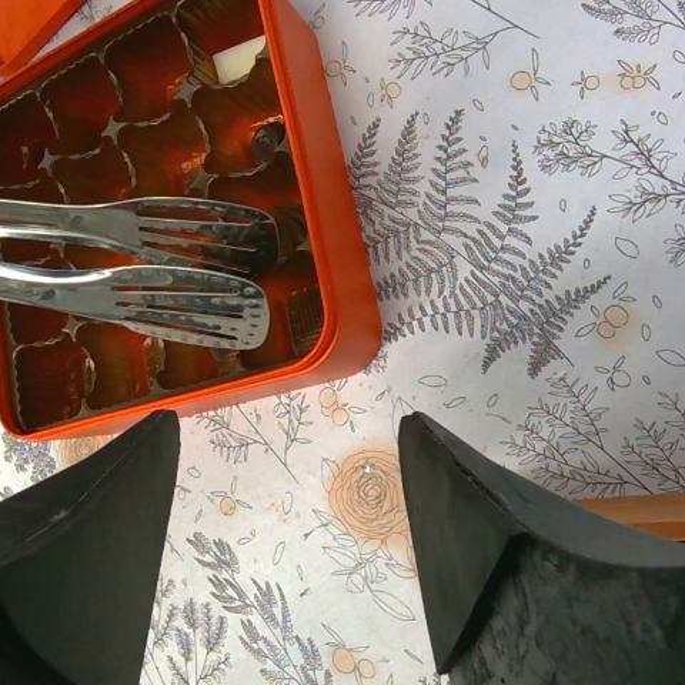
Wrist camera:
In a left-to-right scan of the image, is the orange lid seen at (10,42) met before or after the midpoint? before
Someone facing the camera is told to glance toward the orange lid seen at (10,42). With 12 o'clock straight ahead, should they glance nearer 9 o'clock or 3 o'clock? 3 o'clock
